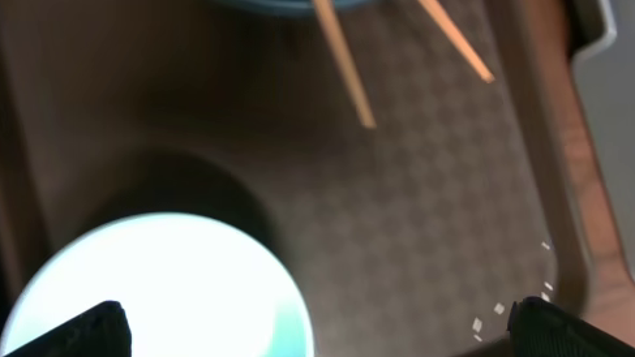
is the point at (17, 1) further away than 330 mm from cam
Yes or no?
No
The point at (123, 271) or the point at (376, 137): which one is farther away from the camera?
point at (376, 137)
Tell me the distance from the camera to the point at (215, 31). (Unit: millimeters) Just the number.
229
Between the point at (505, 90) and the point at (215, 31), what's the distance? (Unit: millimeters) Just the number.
179
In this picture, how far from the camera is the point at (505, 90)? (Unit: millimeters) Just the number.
265
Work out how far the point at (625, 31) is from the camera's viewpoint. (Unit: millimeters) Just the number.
240
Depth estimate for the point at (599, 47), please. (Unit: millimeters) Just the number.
256
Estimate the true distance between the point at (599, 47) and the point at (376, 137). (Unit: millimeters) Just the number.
150
